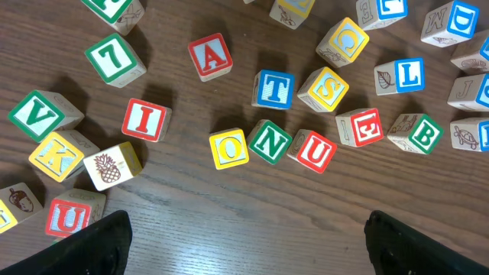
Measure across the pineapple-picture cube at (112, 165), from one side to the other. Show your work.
Actual span: about 3.0 cm
Endpoints: (106, 149), (120, 183)
Span in pixels = sqrt((120 - 106)^2 + (183 - 149)^2) = 37 px
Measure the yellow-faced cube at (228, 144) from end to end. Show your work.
Actual span: about 3.1 cm
Endpoints: (225, 130), (233, 166)
Span in pixels = sqrt((233 - 225)^2 + (166 - 130)^2) = 37 px
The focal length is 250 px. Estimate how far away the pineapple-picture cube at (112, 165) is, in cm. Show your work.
Depth = focal length * actual span / span in pixels = 250 * 3.0 / 37 = 20.3 cm
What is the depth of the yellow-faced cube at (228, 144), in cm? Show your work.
Depth = focal length * actual span / span in pixels = 250 * 3.1 / 37 = 20.9 cm
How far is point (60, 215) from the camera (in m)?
0.20
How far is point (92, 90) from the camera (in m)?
0.22
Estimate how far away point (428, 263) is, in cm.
6.4
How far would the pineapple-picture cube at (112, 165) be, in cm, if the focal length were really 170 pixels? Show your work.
Depth = focal length * actual span / span in pixels = 170 * 3.0 / 37 = 13.8 cm
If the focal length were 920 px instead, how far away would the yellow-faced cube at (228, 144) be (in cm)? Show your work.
Depth = focal length * actual span / span in pixels = 920 * 3.1 / 37 = 77.1 cm
